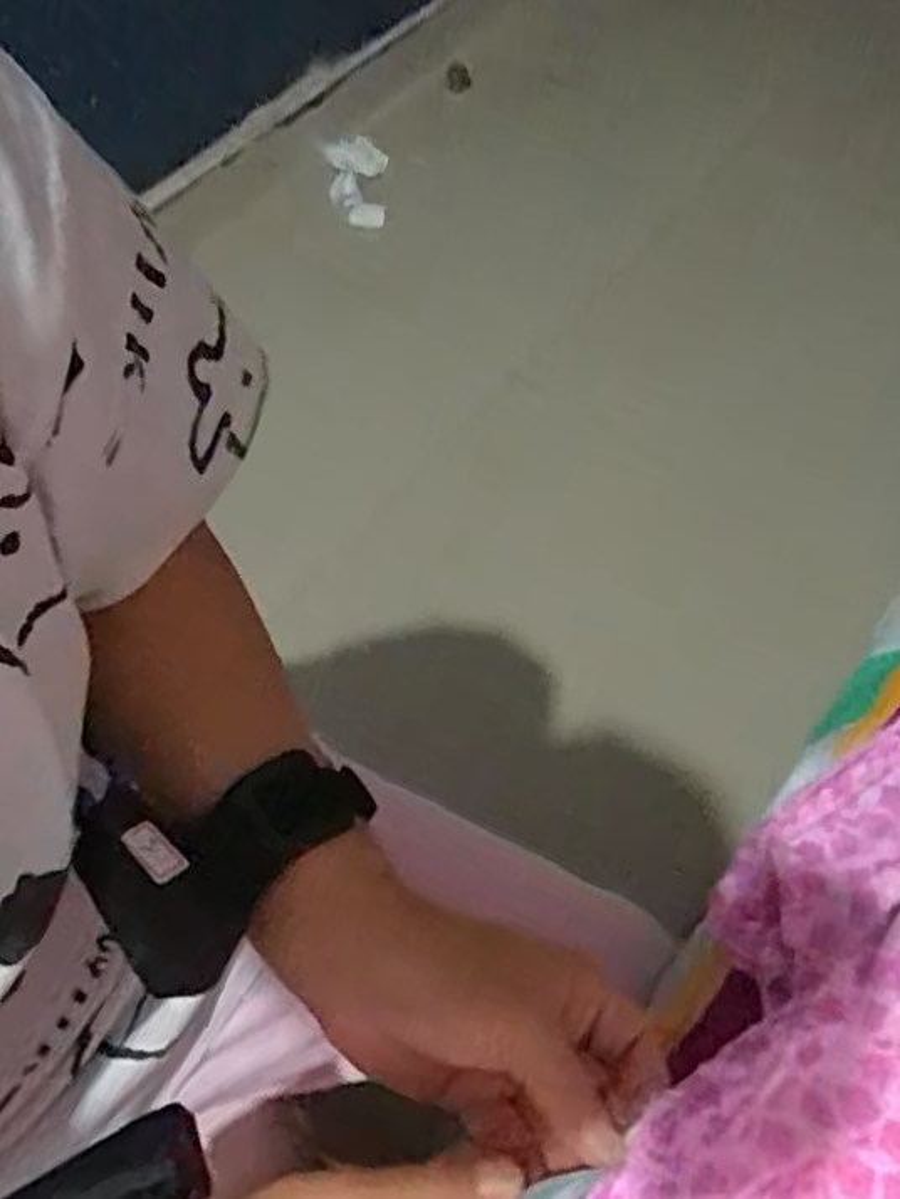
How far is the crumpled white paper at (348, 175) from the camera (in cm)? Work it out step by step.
Edges: (356, 135), (357, 228)
Actual span ≈ 15.2 cm
Span in pixels = √((357 - 356)² + (228 - 135)²) = 93 px
Focal length ≈ 960 px
Distance = focal length · actual span / span in pixels = 960 · 15.2 / 93 = 156.9 cm
